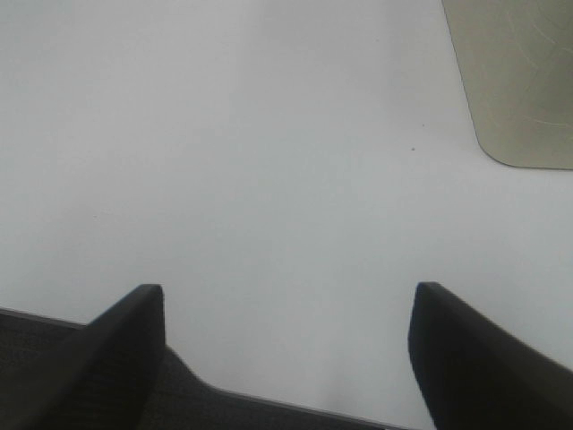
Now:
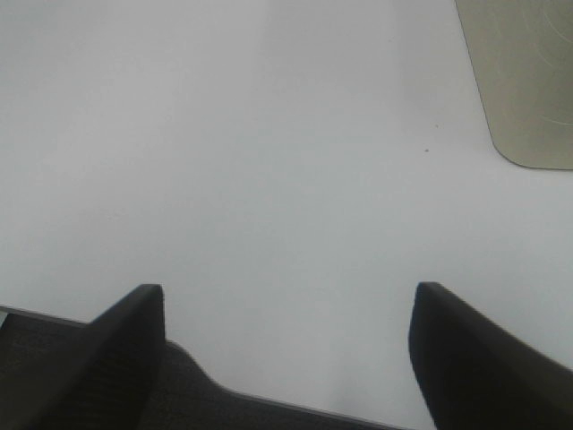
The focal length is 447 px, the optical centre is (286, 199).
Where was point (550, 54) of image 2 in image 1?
[533, 54]
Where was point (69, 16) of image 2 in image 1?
[55, 14]
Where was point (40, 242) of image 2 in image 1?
[28, 242]
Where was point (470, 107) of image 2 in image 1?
[456, 107]
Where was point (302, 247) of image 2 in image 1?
[291, 246]
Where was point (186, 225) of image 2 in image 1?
[176, 224]
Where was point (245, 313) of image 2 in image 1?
[235, 311]
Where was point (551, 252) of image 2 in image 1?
[535, 248]
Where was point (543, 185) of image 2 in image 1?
[527, 183]
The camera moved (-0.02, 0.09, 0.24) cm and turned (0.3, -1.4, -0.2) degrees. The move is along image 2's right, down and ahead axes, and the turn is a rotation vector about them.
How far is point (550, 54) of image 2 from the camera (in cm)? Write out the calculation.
In image 1: (533, 54)
Lens distortion: small
Without the rotation = (533, 54) rotated by (-0.3, 1.4, 0.2) degrees = (548, 55)
Disparity in x = 548 − 550 = -2 px, too small to triangulate
Depth by eye ≈ 31.1 cm
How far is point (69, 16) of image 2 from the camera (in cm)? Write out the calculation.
In image 1: (55, 14)
Lens distortion: small
Without the rotation = (55, 14) rotated by (-0.3, 1.4, 0.2) degrees = (70, 18)
Disparity in y = 18 − 16 = 2 px, too small to triangulate
Depth by eye ≈ 49.1 cm
